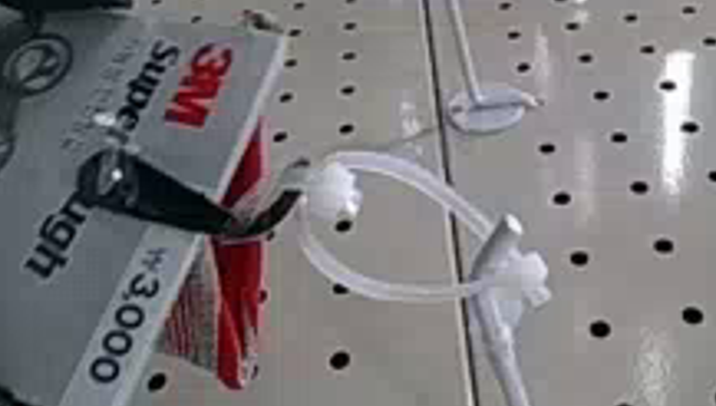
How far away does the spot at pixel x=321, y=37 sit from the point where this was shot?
approx. 37.5 centimetres
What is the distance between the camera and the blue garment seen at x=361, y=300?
no blue garment in view
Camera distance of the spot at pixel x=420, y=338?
approx. 23.0 centimetres
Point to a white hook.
x=522, y=401
